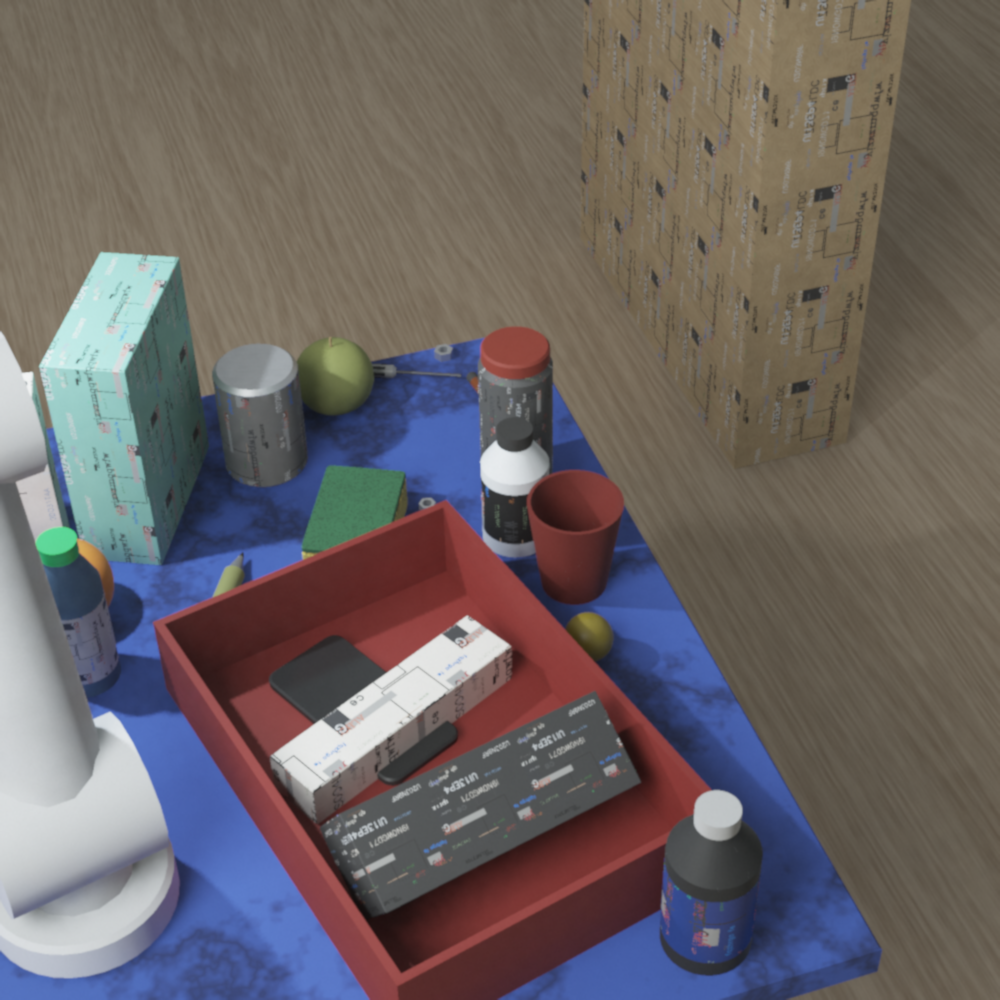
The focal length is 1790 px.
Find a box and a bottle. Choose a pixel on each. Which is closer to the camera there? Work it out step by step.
Box: at (390, 718), depth ≈ 133.3 cm
Bottle: at (710, 887), depth ≈ 114.6 cm
Compare the depths: 114.6 < 133.3
Closer: bottle
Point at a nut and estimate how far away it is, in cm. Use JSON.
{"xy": [443, 352], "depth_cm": 174.0}
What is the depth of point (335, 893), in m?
1.174
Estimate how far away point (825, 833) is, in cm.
225.1
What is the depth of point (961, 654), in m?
2.479
